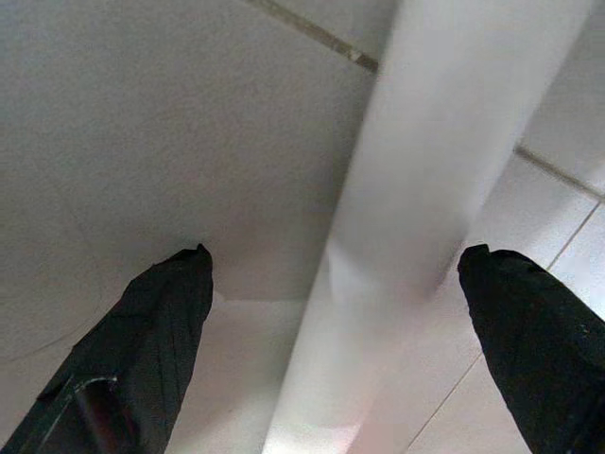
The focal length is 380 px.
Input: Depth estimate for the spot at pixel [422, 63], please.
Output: Somewhere near 6.7 cm.
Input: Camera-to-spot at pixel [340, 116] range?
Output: I'd say 8.4 cm.
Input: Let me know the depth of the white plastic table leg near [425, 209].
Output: About 8.0 cm.
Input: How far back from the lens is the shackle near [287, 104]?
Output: I can't see the shackle here.
